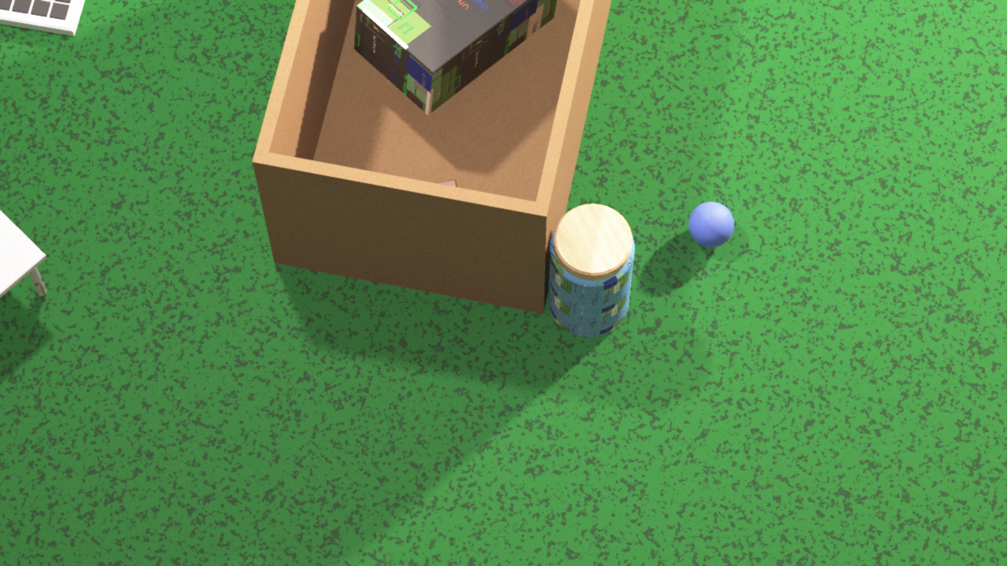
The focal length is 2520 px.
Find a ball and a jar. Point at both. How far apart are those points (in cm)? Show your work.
Ball: pixel (711, 224), depth ≈ 235.3 cm
Jar: pixel (590, 270), depth ≈ 221.9 cm
Gap in the image plane ≈ 12.6 cm
Depth gap = 235.3 - 221.9 = 13.4 cm
Straight-line distance = sqrt(gap in the image plane^2 + depth gap^2) = sqrt(12.6^2 + 13.4^2) = 18.4 cm
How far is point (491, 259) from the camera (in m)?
2.268
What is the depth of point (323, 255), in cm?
234.2
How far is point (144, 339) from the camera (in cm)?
235.3
